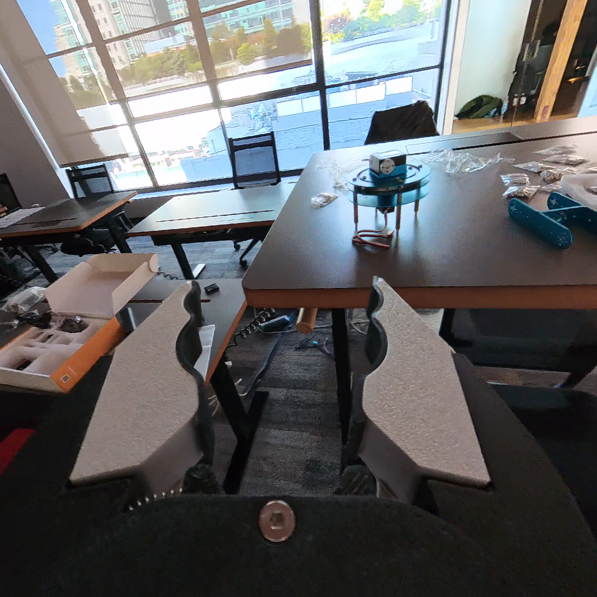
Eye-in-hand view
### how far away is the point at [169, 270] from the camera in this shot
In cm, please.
Around 303.8 centimetres.

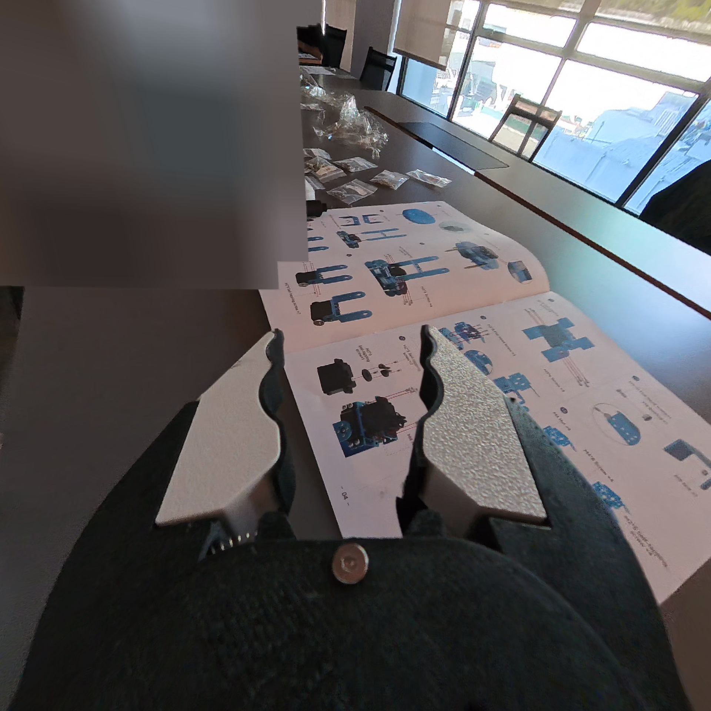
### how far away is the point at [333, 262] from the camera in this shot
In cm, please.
Around 28.6 centimetres.

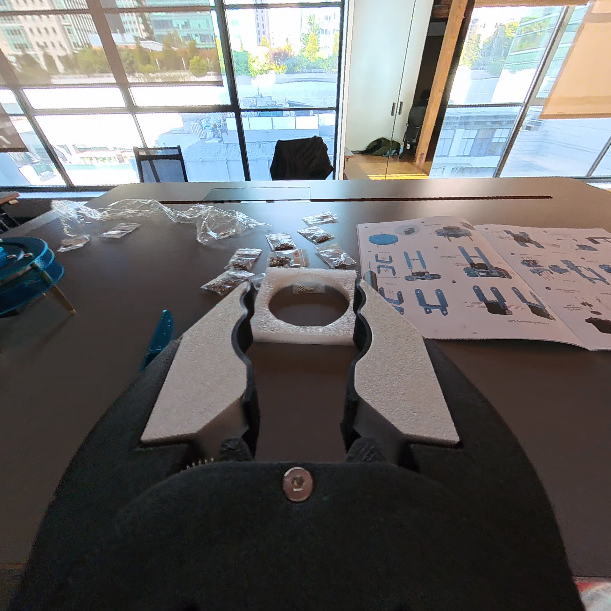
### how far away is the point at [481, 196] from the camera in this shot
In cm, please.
Around 58.2 centimetres.

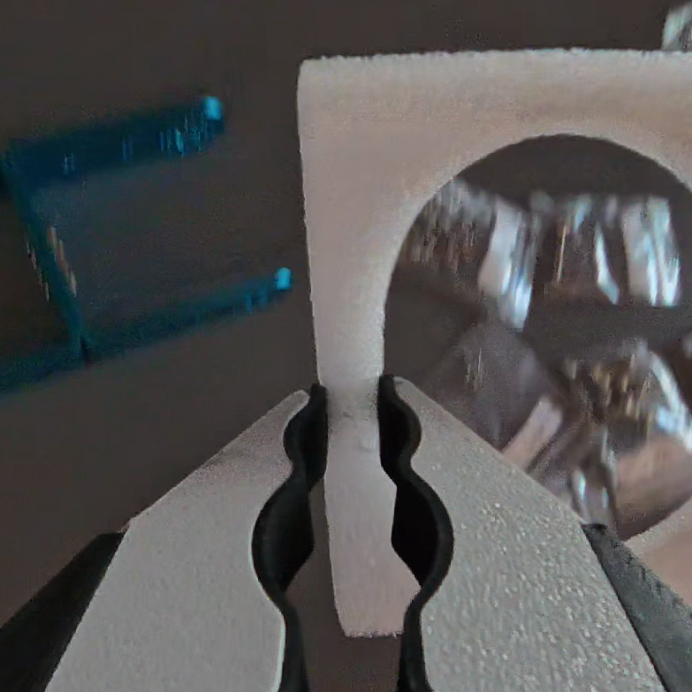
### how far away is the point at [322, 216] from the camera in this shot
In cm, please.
Around 15.4 centimetres.

